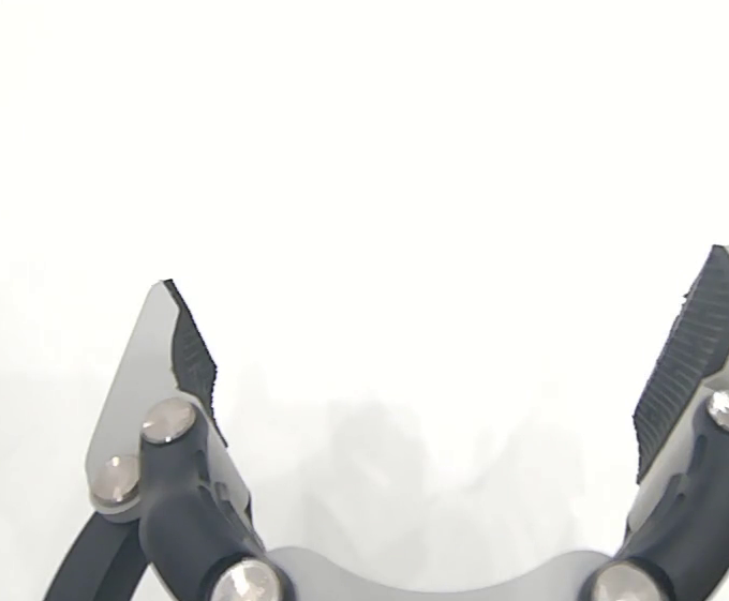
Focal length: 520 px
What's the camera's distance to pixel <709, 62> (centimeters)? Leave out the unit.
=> 29.9
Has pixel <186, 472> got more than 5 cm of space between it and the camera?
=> Yes
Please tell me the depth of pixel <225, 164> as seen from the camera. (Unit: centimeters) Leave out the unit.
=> 25.4
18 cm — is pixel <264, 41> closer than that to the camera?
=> No
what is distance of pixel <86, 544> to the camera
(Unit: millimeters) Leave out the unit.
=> 91
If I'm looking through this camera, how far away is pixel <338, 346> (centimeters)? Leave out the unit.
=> 21.2
